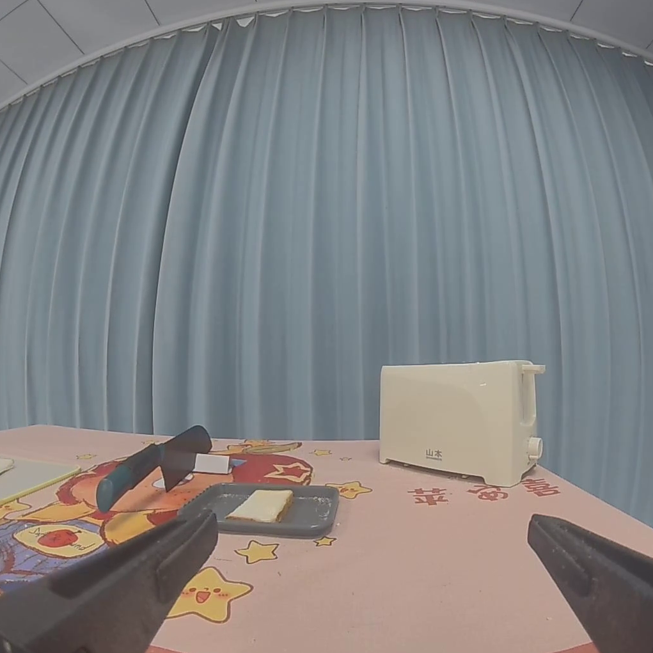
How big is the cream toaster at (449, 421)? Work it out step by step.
Physical span: about 23.3 cm
Edges: (380, 421), (536, 423)
Apparent span = sqrt((536 - 380)^2 + (423 - 421)^2) = 156 px
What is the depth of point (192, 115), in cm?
122.5
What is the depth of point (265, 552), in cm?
25.1
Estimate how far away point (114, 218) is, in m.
1.223
